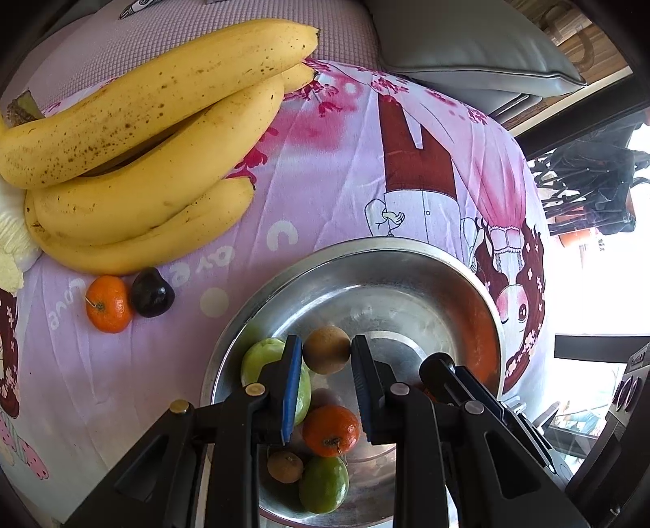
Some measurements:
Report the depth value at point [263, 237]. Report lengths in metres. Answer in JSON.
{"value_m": 0.156}
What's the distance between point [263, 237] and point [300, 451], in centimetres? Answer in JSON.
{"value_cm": 15.4}
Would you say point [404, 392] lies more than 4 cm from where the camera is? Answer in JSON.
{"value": true}
